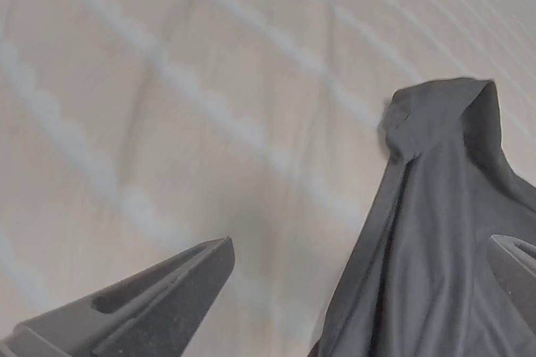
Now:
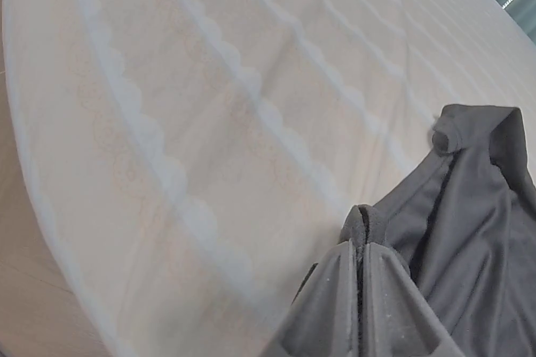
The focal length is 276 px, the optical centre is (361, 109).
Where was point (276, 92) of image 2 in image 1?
[140, 171]
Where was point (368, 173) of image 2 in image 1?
[281, 241]
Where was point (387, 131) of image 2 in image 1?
[303, 166]
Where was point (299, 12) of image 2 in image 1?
[162, 18]
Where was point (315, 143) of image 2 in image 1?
[204, 227]
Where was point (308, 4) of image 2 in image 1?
out of view
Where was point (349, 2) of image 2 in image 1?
out of view
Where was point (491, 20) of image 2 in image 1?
out of view
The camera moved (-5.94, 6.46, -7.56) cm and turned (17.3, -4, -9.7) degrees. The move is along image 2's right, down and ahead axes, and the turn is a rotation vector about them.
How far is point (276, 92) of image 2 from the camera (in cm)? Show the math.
In image 1: (140, 171)
Lens distortion: too large to triangulate
Estimated depth ≈ 19.9 cm
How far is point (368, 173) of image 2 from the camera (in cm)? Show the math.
In image 1: (281, 241)
Lens distortion: too large to triangulate
Estimated depth ≈ 20.1 cm
